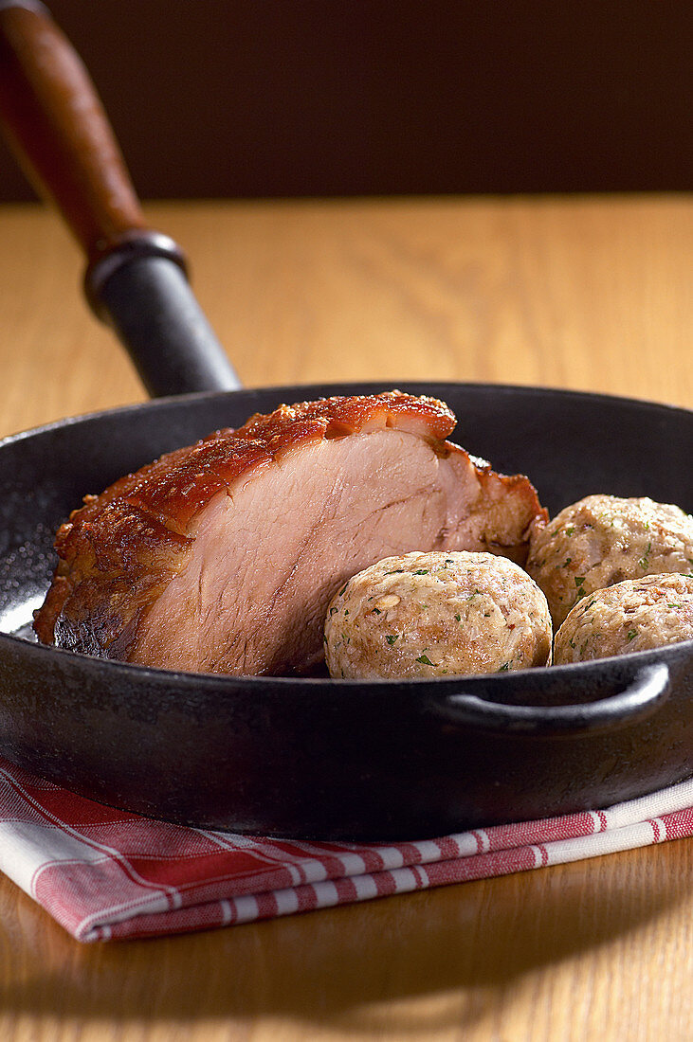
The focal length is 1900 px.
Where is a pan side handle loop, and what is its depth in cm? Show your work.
Pixel: (565, 715)
Opposite edges: (452, 721), (667, 696)
Apparent size = √((667 - 452)² + (721 - 696)²) = 216 px
Physical size ≈ 5.8 cm
Depth = focal length · physical size / apparent size = 1900 · 5.8 / 216 = 51.0 cm
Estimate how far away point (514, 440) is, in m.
0.818
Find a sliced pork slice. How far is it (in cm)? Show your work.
Pixel: (272, 533)
Opposite edges: (39, 613), (518, 476)
Apparent size = √((518 - 39)² + (613 - 476)²) = 498 px
Physical size ≈ 17.2 cm
Depth = focal length · physical size / apparent size = 1900 · 17.2 / 498 = 65.6 cm
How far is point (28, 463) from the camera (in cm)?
77.2
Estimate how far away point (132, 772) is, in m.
0.559
